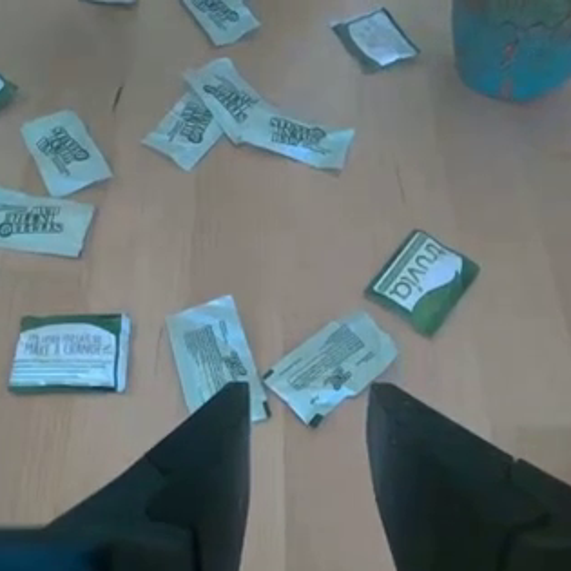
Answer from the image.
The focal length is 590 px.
Which way sideways should the green packet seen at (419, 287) move so that it sits halfway across the photo horizontally?
Answer:
Left
Would the green packet be narrow enough to fit between fingers spread 1.7 cm apart?
Answer:
No
